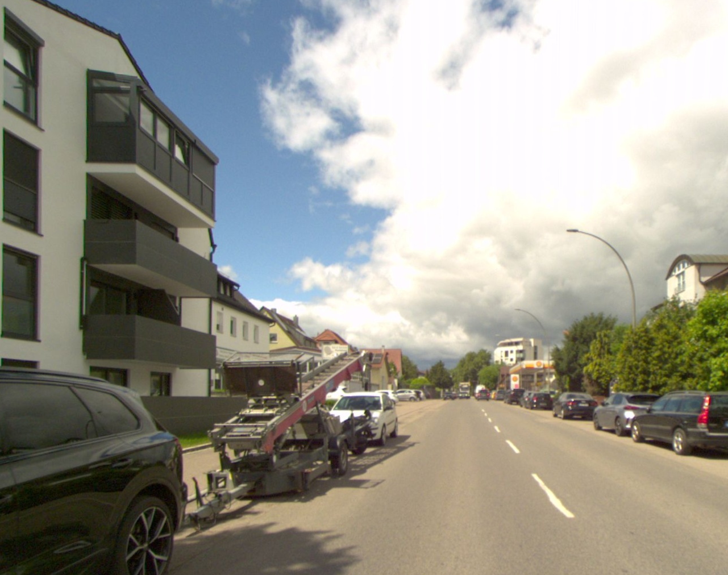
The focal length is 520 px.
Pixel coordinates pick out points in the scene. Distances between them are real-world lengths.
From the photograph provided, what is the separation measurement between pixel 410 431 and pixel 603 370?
19.8 metres

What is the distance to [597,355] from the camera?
111ft

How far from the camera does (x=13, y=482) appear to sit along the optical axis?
3281 millimetres

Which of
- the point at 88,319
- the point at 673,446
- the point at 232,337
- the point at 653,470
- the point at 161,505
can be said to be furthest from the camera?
the point at 232,337

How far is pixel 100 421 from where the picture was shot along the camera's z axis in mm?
4213

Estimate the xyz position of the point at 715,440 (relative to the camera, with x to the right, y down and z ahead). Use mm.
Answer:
(7306, 3052, 9186)

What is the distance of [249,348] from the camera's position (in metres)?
40.7

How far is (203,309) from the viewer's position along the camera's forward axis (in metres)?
24.4

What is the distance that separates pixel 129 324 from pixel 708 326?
1813 centimetres

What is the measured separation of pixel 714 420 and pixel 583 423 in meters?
13.5

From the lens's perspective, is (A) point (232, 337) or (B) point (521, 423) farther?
(A) point (232, 337)

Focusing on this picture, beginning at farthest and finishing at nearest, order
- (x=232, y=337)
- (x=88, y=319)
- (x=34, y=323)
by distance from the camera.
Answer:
1. (x=232, y=337)
2. (x=88, y=319)
3. (x=34, y=323)

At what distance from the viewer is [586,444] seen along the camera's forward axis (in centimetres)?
1337

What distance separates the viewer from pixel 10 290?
57.2 ft

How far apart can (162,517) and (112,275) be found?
15.5 meters

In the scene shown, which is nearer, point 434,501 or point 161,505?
point 161,505

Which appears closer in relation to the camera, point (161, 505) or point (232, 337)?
point (161, 505)

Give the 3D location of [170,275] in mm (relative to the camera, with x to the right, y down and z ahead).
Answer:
(-6026, -171, 19094)

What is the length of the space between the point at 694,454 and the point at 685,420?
1.90 m

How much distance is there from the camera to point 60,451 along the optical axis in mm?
3817

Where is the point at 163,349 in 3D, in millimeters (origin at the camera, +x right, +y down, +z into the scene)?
(-6149, 2183, 18197)

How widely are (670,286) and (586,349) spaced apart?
1265 cm

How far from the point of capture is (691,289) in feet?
123
